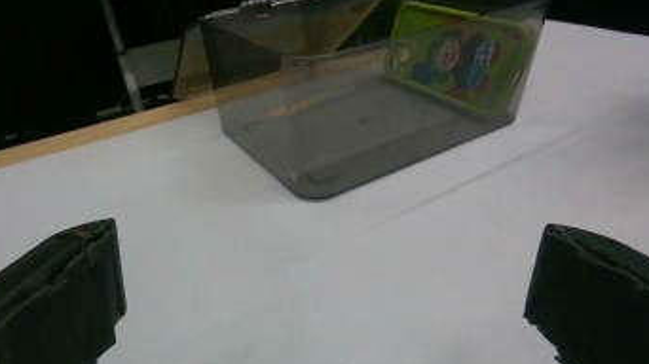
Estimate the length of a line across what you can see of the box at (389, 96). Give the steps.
True size ≈ 25.2 cm
Edges: (217, 96), (520, 96)
Apparent size = 520 - 217 = 303 px
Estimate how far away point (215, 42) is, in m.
0.31
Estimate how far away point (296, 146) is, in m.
0.27
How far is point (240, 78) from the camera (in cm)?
30.0
